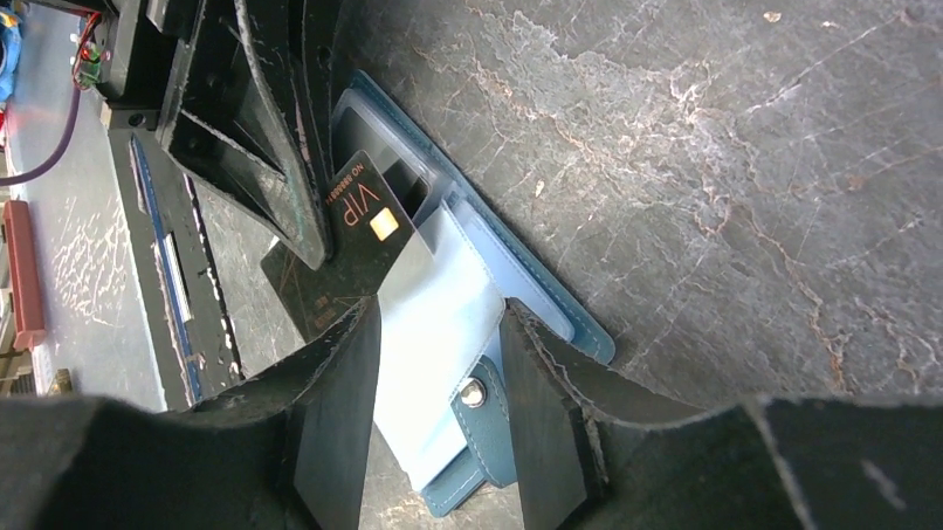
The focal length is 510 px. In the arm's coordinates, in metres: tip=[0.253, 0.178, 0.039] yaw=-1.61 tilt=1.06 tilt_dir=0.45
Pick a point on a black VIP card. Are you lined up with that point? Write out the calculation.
Black VIP card: pixel (372, 228)
Where the gripper would land if lowered vertically: (486, 301)
Error right in the image ≈ -0.043 m
Error up in the image ≈ 0.025 m
Image right, in the arm's axes = (cos(yaw), sin(yaw)) = (cos(-1.61), sin(-1.61)) = (-0.039, -0.999)
Image up, in the arm's axes = (-sin(yaw), cos(yaw)) = (0.999, -0.039)
Move = error right * image right + error up * image up = -0.043 * (-0.039, -0.999) + 0.025 * (0.999, -0.039) = (0.027, 0.042) m
Goal = tip + move = (0.253, 0.178) + (0.027, 0.042) = (0.280, 0.220) m
Distance to move = sqrt(0.027^2 + 0.042^2) = 0.050 m
Lined up (within 0.02 m)? 0.050 >= 0.02, so no
